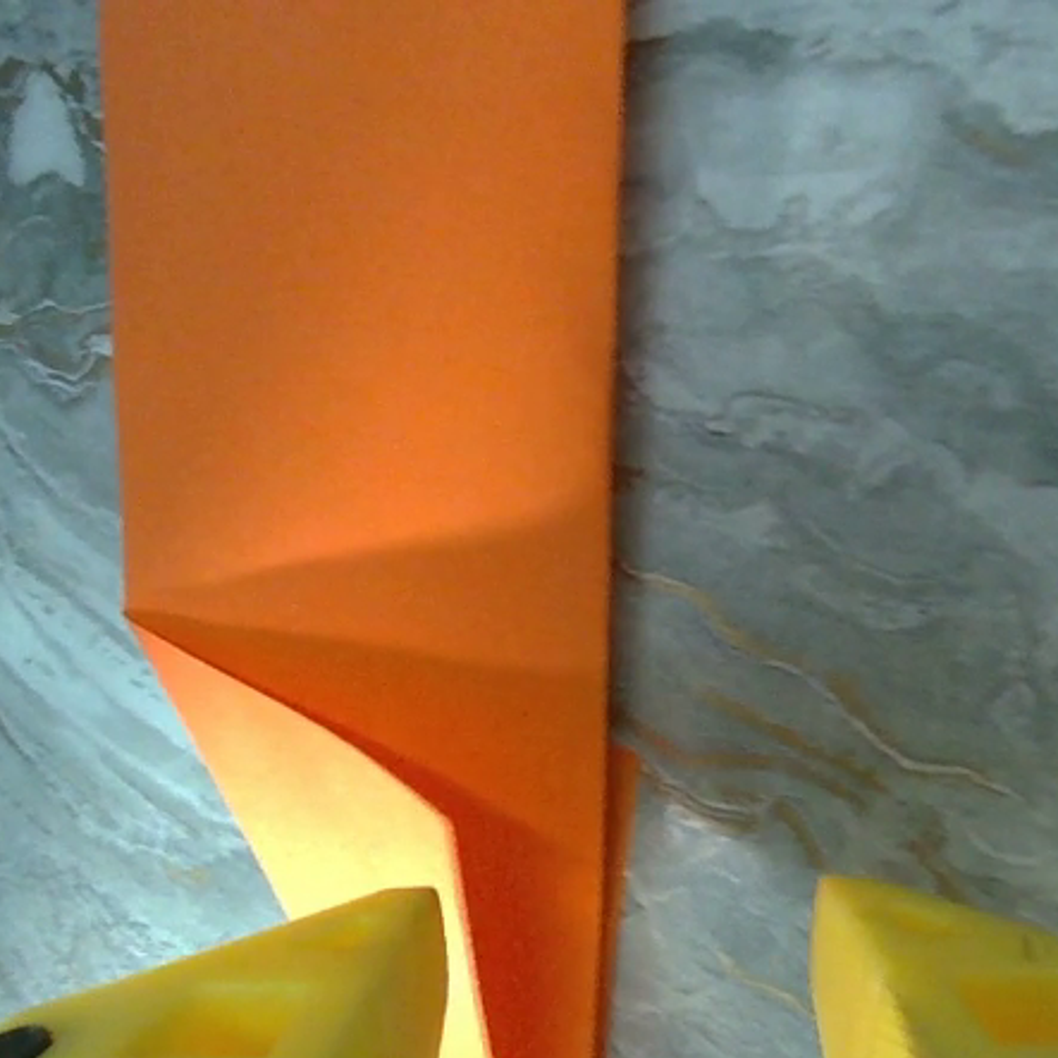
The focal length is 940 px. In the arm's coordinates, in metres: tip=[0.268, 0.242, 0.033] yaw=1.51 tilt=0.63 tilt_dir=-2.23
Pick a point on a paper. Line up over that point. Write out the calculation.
Paper: at (378, 359)
Going straight down, the gripper lands at: (710, 862)
Error right in the picture: about -0.046 m
Error up in the picture: about 0.061 m
Picture right, in the arm's axes = (cos(yaw), sin(yaw)) = (cos(1.51), sin(1.51)) = (0.061, 0.998)
Picture up, in the arm's axes = (-sin(yaw), cos(yaw)) = (-0.998, 0.061)
Move = error right * picture right + error up * picture up = -0.046 * (0.061, 0.998) + 0.061 * (-0.998, 0.061) = (-0.064, -0.042) m
New position = tip + move = (0.268, 0.242) + (-0.064, -0.042) = (0.204, 0.200) m
Distance to move = sqrt((-0.064)^2 + (-0.042)^2) = 0.077 m
Lined up already (within 0.02 m)? 0.077 >= 0.02, so no
